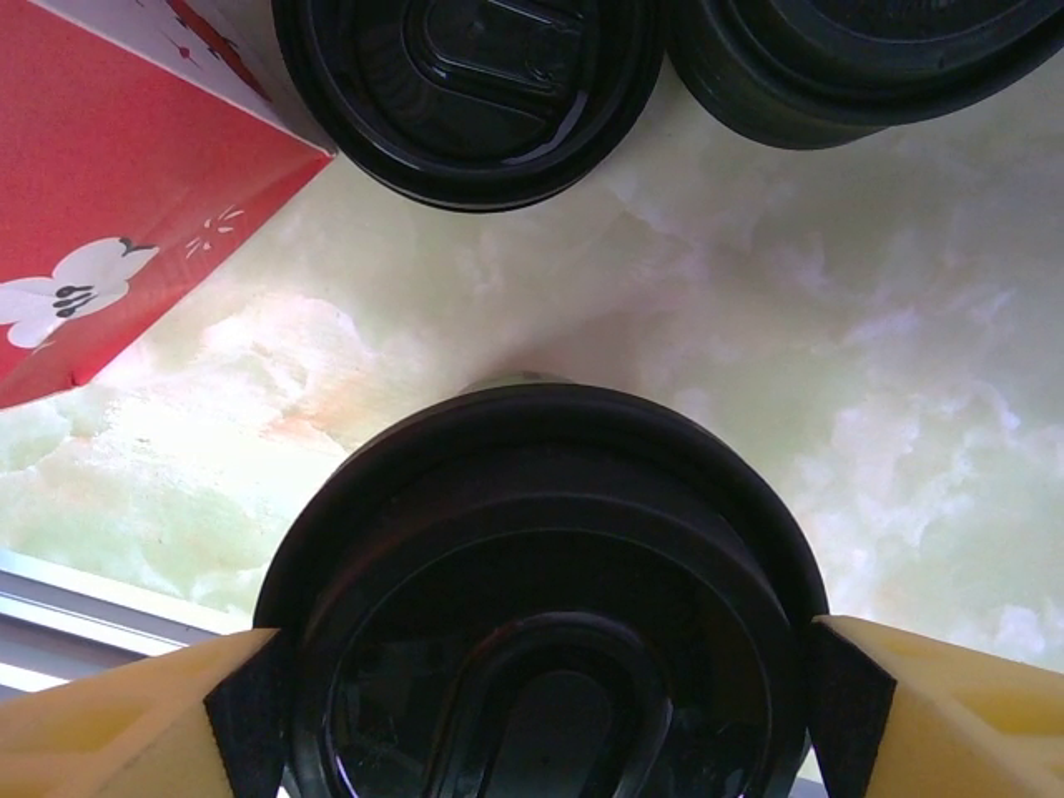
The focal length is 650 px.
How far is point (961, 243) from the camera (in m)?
0.194
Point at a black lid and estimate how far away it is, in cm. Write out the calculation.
Location: (471, 103)
Edges: (310, 105), (644, 105)
Apparent size = 644 - 310 = 334 px
Physical size ≈ 7.8 cm
Distance = focal length · physical size / apparent size = 650 · 7.8 / 334 = 15.2 cm
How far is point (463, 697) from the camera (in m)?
0.089
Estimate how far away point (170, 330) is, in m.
0.197
